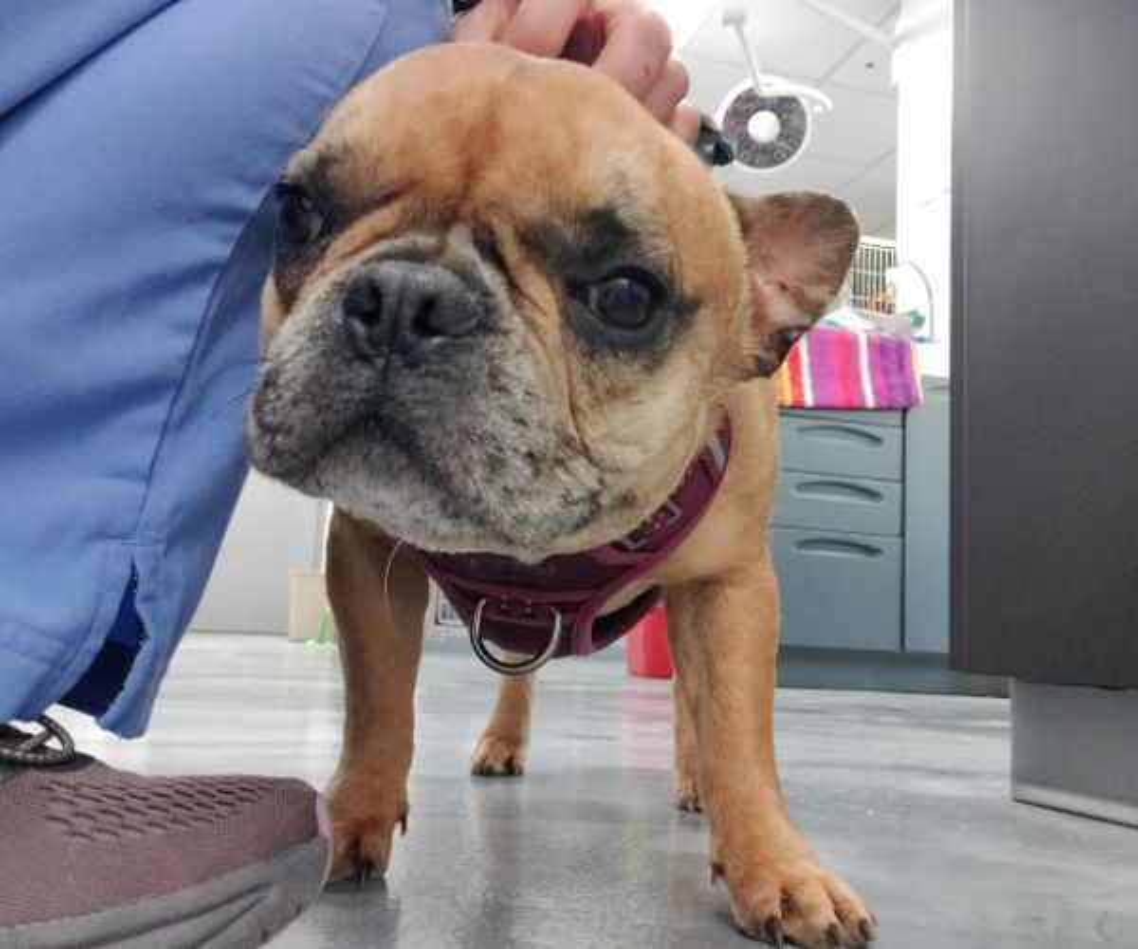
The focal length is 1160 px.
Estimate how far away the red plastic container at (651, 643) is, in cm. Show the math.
Edges: (655, 609), (665, 679)
Real size ≈ 20.8 cm
Size in pixels = √((665 − 655)² + (679 − 609)²) = 71 px
Distance = focal length × real size / size in pixels = 1160 × 20.8 / 71 = 339.8 cm
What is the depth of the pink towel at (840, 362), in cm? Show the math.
Edges: (780, 370), (919, 375)
Real size ≈ 38.4 cm
Size in pixels = √((919 − 780)² + (375 − 370)²) = 139 px
Distance = focal length × real size / size in pixels = 1160 × 38.4 / 139 = 320.5 cm
